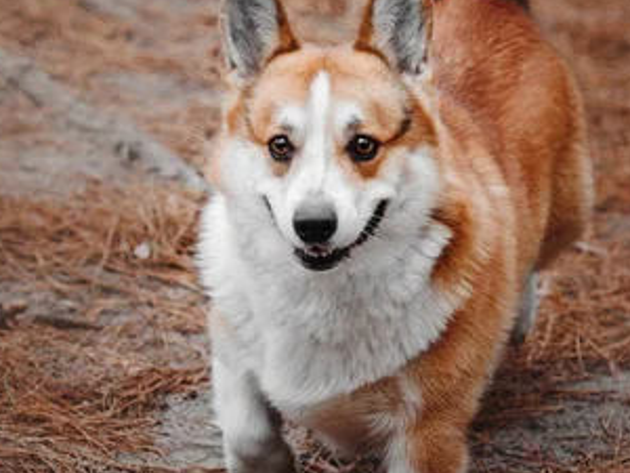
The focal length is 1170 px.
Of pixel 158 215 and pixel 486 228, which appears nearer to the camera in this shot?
pixel 486 228

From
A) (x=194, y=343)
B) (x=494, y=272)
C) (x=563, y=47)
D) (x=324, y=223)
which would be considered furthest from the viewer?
(x=563, y=47)

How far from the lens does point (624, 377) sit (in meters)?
3.65

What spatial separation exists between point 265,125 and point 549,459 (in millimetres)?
1298

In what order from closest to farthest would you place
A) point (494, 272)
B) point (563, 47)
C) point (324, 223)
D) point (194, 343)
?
1. point (324, 223)
2. point (494, 272)
3. point (194, 343)
4. point (563, 47)

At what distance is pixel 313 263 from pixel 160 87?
293 cm

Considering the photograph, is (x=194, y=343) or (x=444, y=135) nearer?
(x=444, y=135)

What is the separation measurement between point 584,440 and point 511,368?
0.42 m

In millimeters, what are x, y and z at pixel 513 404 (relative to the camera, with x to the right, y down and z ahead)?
(593, 503, 3499)

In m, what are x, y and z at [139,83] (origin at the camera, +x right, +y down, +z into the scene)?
(-0.80, -0.70, 5.29)

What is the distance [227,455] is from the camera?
2885 millimetres

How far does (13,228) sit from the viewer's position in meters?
4.00

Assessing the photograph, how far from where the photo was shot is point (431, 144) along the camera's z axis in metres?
2.75

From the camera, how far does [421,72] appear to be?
284 cm

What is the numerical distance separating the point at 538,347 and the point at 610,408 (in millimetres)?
378

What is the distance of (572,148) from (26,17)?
3.05 m

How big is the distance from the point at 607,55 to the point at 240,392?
13.5ft

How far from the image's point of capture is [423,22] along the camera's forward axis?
110 inches

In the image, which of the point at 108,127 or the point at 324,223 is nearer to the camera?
the point at 324,223

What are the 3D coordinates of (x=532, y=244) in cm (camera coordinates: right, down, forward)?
(61, 2, 329)

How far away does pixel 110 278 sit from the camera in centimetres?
388

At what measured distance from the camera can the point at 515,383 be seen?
3605 millimetres

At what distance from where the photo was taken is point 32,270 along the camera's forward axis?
3.82m
